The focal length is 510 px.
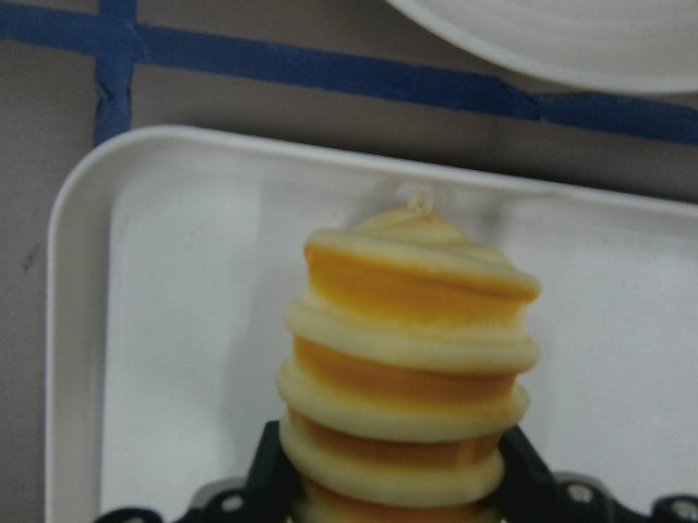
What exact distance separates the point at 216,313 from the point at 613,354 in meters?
0.118

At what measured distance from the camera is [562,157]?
0.140 meters

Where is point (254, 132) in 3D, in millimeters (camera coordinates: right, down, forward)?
(-27, -36, 140)

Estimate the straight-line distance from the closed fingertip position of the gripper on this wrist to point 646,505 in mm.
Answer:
85

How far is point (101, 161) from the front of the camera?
13.0 cm

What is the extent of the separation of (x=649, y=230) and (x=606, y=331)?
1.24 inches

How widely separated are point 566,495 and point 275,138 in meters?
0.112

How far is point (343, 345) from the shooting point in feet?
0.358

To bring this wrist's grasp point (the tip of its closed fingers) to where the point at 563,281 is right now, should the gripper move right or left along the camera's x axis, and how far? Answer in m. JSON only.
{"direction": "right", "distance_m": 0.049}

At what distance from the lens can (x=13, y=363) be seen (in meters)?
0.156

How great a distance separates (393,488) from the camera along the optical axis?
11.2 centimetres

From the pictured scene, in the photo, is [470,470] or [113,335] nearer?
[470,470]

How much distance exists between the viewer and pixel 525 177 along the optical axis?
5.57 inches

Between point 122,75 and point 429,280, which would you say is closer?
point 429,280

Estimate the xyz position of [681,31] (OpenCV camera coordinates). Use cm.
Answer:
(8.0, -5.6, 12.2)

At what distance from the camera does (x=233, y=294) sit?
0.486ft

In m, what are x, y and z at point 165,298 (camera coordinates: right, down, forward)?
(-0.054, 0.011, 0.149)

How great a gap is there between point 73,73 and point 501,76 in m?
0.116

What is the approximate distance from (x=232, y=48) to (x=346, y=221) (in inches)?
2.18

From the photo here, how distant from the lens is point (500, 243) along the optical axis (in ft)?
0.470

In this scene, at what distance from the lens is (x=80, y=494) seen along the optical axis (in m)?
0.159

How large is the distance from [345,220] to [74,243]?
0.074 metres

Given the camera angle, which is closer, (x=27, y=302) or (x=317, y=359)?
(x=317, y=359)

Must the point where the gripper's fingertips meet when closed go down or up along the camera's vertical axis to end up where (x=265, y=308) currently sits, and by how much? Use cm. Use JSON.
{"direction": "up", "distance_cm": 4.4}

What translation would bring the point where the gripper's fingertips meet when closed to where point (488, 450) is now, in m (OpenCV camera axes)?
(0.020, -0.014, -0.042)
